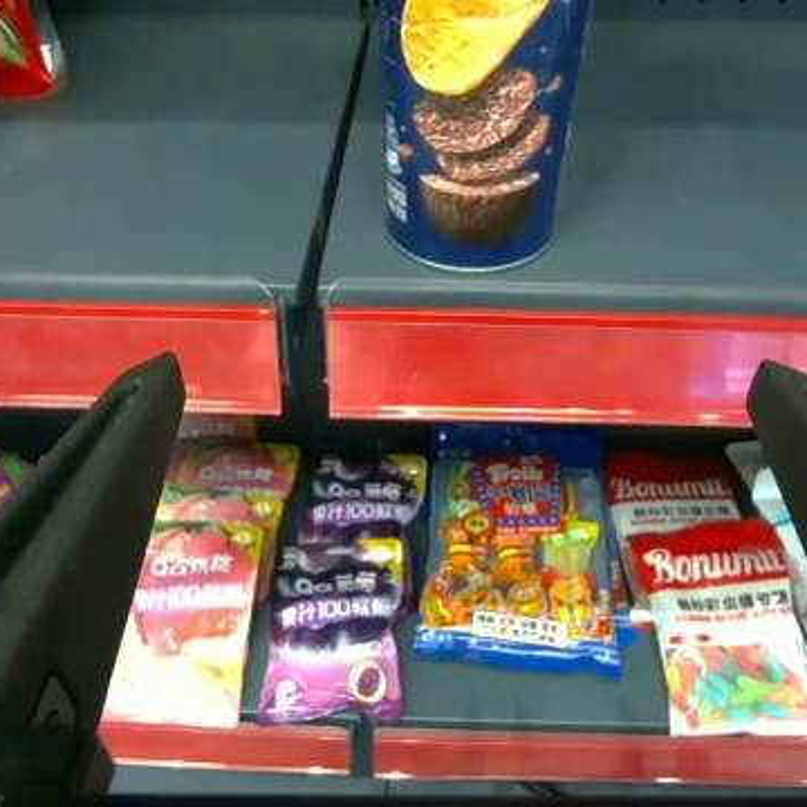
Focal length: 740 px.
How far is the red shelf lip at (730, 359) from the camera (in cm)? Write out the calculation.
True size ≈ 3.9 cm
Endpoints: (729, 425), (732, 317)
Size in the image = sqrt((732 - 729)^2 + (425 - 317)^2) = 108 px
Depth = focal length * true size / size in the image = 740 * 3.9 / 108 = 26.7 cm
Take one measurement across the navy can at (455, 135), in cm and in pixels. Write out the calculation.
True size ≈ 6.1 cm
Endpoints: (386, 135), (568, 135)
Size in the image = 568 - 386 = 182 px
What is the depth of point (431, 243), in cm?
26.6
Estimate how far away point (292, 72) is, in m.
0.402
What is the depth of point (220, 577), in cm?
61.4
